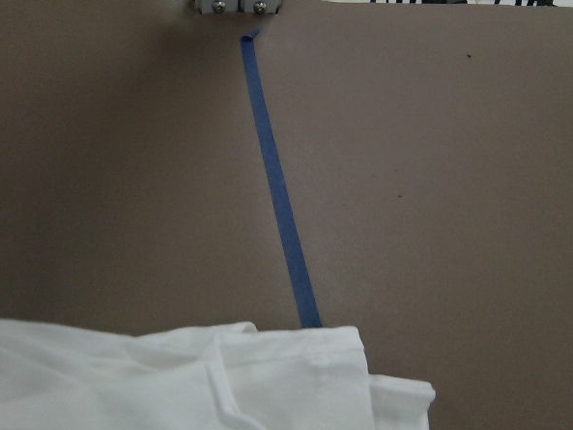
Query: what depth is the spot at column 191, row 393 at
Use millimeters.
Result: 191 millimeters
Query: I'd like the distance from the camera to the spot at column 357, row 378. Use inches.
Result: 8.0 inches
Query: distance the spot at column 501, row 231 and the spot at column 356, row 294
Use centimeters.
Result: 10.4 centimeters
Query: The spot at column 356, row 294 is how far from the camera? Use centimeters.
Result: 23.1 centimeters
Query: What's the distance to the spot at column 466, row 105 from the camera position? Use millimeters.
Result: 334 millimeters
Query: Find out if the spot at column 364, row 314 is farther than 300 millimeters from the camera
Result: no
